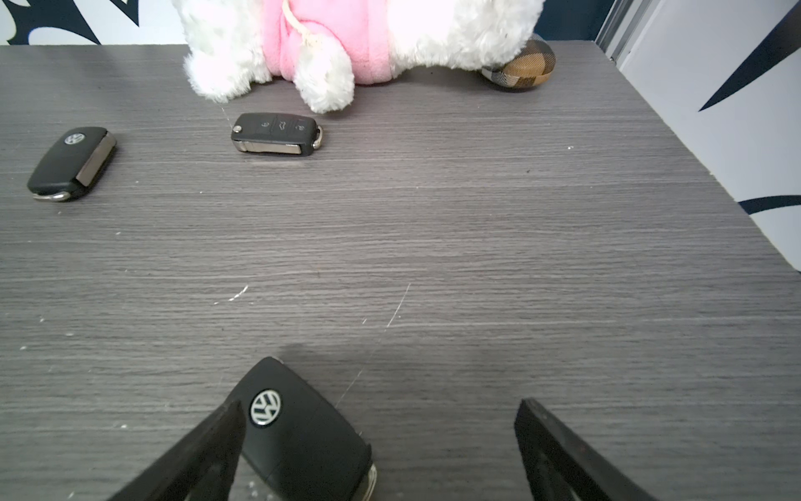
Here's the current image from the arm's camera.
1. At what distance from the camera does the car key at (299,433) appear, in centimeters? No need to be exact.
In camera coordinates, the car key at (299,433) has a depth of 11cm.
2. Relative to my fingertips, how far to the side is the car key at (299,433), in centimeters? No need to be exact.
Measured left/right from the fingertips, the car key at (299,433) sits 4cm to the left.
